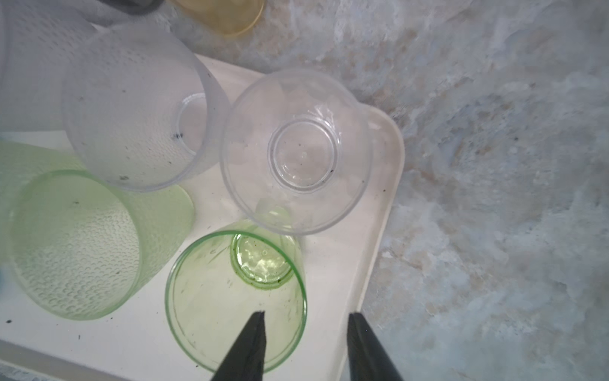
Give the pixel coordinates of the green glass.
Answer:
[234,300]

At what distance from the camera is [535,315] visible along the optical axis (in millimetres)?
206

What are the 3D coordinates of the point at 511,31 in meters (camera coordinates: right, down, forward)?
(0.153, -0.110, 0.181)

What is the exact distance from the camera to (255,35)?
0.626 ft

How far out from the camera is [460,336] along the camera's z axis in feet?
0.69

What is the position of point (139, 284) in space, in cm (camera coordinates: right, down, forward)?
(-8.6, 4.6, 13.4)

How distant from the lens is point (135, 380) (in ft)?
0.75

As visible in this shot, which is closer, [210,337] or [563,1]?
[210,337]

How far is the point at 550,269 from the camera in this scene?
0.658ft

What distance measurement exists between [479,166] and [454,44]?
0.290ft

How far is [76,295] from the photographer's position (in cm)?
14.2

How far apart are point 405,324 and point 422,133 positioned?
0.484 feet

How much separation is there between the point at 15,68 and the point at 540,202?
1.058 ft

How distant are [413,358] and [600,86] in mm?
243

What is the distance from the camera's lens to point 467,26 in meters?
0.18

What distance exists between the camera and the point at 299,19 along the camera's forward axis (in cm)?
18.8

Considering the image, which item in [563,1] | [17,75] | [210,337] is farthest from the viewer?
[563,1]

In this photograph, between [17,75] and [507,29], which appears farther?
[507,29]
